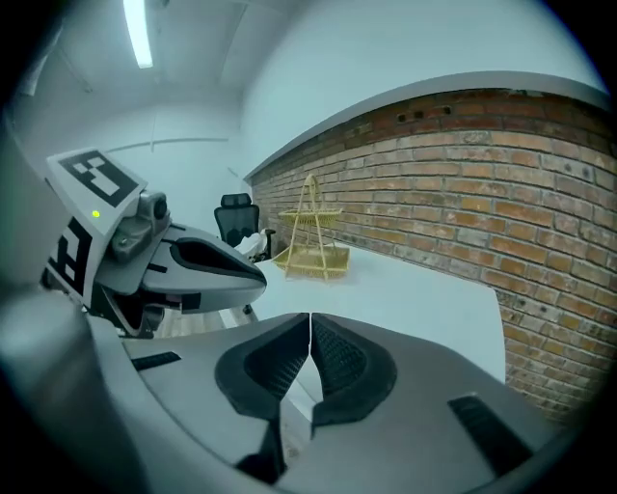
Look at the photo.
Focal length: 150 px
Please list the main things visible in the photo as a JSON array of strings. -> ["gripper jaws", "second gripper", "black-and-white square markers", "white table", "yellow two-tiered basket", "black office chair", "brick wall", "ceiling light"]
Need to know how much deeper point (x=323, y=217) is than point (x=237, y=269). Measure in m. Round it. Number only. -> 0.31
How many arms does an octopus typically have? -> An octopus typically has eight arms.
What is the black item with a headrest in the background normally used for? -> It is normally used for sitting on.
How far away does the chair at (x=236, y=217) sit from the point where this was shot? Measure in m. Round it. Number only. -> 1.54
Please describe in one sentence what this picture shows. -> The picture shows a room seen through a wide-angle lens, with gripper jaws in the foreground, another gripper on the left, and a yellow two-tiered basket on a white table beside a brick wall.
